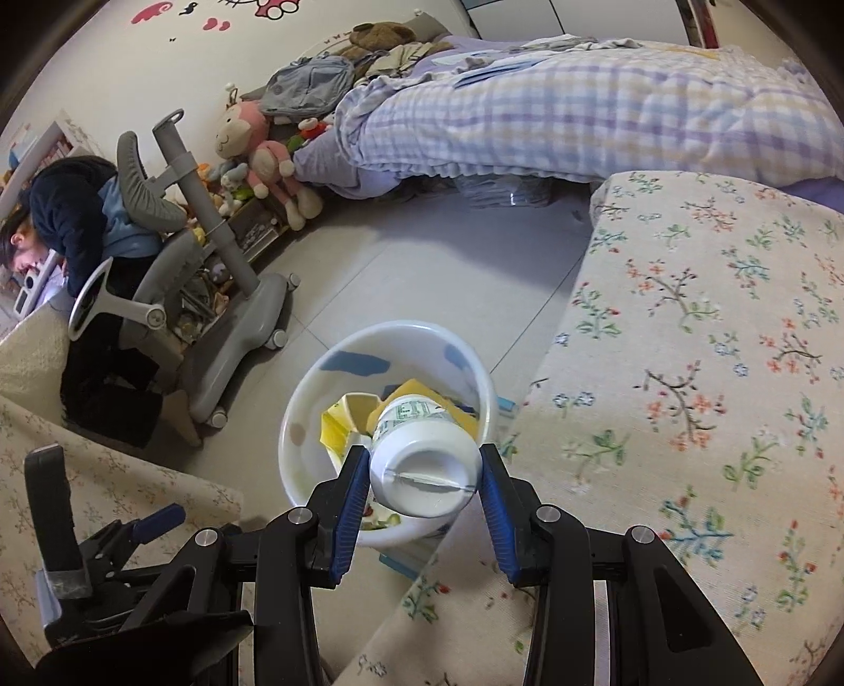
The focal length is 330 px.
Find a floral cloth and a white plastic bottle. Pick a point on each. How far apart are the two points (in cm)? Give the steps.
Floral cloth: at (687, 394), depth ≈ 13.6 cm
White plastic bottle: at (426, 463), depth ≈ 10.5 cm
Gap in the image plane ≈ 14.5 cm
Depth gap = 13.6 − 10.5 = 3.1 cm
Distance = √(gap in the image plane² + depth gap²) = √(14.5² + 3.1²) = 14.8 cm
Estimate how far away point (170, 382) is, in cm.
94.6
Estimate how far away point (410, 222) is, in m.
1.02
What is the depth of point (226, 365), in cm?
86.6
